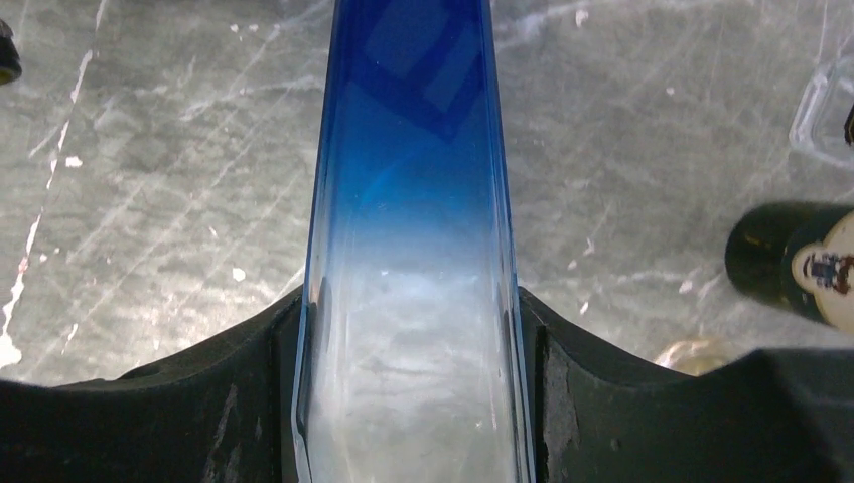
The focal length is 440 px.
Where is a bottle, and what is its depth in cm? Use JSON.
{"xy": [790, 246], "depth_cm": 25.4}
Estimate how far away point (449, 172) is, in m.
0.137
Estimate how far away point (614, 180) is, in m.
0.288
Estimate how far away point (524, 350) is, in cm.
11.9
